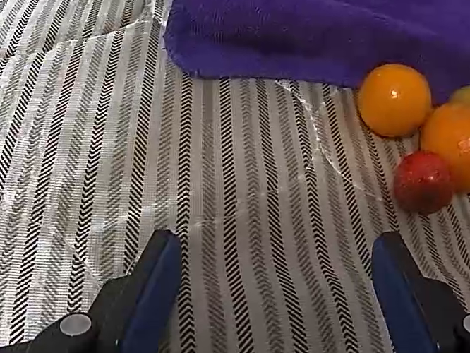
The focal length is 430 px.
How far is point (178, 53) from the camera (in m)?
0.170
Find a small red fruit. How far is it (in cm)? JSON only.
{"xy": [423, 176], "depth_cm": 15.4}
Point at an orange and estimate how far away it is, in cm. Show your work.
Position in the image: (395, 100)
Opposite edges: (390, 64), (398, 137)
Size in the image = sqrt((398 - 390)^2 + (137 - 64)^2) = 73 px
True size ≈ 3.1 cm
Distance from the camera = focal length * true size / size in the image = 430 * 3.1 / 73 = 18.3 cm
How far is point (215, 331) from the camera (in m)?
0.113
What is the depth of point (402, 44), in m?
0.187
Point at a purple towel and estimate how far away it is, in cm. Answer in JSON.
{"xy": [450, 8], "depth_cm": 29.8}
